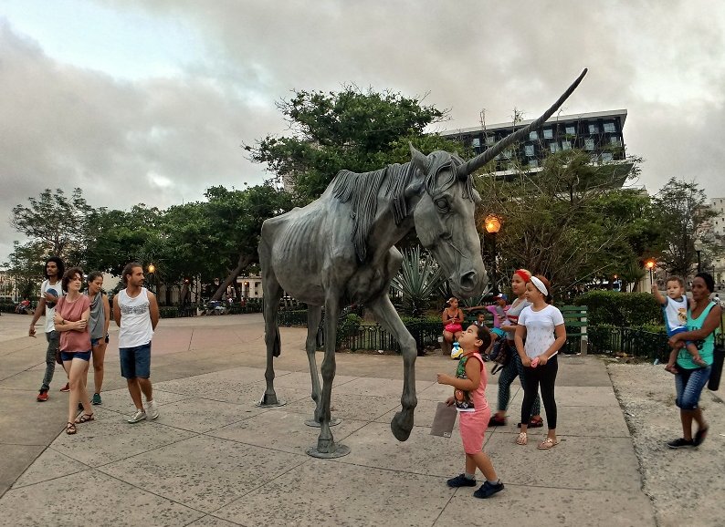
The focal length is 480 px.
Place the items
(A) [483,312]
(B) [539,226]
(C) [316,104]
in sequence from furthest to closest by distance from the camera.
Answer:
(C) [316,104] > (B) [539,226] > (A) [483,312]

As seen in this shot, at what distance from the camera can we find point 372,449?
14.0ft

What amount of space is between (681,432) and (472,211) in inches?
129

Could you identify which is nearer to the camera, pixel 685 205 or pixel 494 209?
pixel 494 209

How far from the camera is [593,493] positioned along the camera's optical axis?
3.23 metres

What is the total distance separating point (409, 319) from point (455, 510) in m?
8.92

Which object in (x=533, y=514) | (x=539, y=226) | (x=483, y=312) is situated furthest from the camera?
(x=539, y=226)

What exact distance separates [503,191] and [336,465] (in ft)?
45.8

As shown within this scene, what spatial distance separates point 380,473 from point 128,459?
2.15m

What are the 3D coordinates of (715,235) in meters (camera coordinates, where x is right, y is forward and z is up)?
(33.81, 45.75, 2.67)

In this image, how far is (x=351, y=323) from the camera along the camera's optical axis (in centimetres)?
1243

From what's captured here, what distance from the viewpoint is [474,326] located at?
3.53 meters

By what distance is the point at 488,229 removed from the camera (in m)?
11.6

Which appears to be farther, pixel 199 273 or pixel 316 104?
pixel 199 273

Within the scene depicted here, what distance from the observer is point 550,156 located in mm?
18406

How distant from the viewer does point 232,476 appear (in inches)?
144

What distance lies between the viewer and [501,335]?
225 inches

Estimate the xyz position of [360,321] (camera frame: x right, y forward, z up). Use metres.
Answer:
(-0.06, 12.90, -1.57)

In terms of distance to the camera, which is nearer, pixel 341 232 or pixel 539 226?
pixel 341 232

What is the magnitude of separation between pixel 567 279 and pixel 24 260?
143ft

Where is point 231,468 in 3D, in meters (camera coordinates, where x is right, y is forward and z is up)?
(-1.05, 3.83, -1.64)

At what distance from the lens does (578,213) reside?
700 inches

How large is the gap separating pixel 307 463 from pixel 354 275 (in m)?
1.62
